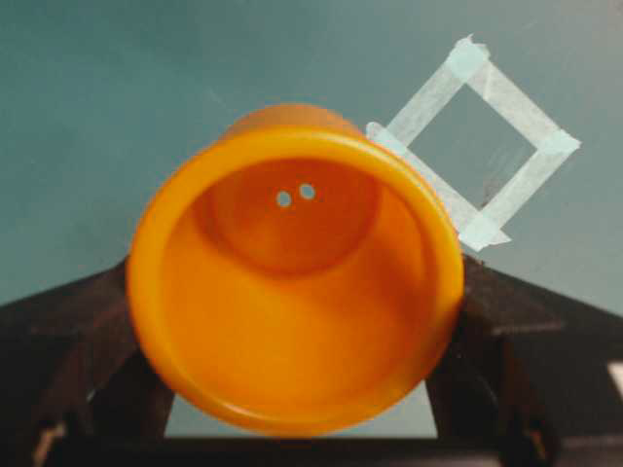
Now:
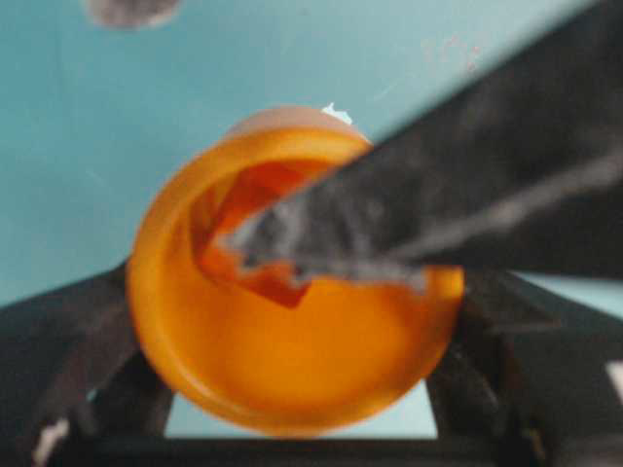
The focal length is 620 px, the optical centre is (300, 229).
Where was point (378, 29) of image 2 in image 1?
out of view
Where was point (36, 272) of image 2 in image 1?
[145, 195]
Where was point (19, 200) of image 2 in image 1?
[134, 118]
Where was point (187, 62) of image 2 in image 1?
out of view
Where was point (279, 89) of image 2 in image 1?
[415, 15]
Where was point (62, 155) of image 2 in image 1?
[181, 72]
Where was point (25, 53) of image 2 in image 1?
out of view
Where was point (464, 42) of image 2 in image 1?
out of view
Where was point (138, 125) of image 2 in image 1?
[263, 45]
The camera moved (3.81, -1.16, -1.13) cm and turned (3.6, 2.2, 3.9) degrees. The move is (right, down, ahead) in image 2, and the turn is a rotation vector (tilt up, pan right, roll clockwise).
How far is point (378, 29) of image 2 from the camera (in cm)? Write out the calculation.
Same point in image 1: out of view, so can't triangulate
Depth ≈ 25.4 cm
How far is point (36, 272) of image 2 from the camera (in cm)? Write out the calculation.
Same point in image 1: (145, 195)
Lens distortion: small
Without the rotation = (145, 195) rotated by (-3.6, -2.2, -3.9) degrees = (119, 245)
Disparity in x = 119 − 36 = 83 px
Pixels from centre = 119 − 300 = -181 px
Depth = (focal length × move right − pixels from centre × move ahead) ÷ disparity = (620 × 3.81 − (-181) × (-1.13)) ÷ 83 = (2362.2 − 204.53) ÷ 83 = 2157.67 ÷ 83 = 26.0 cm
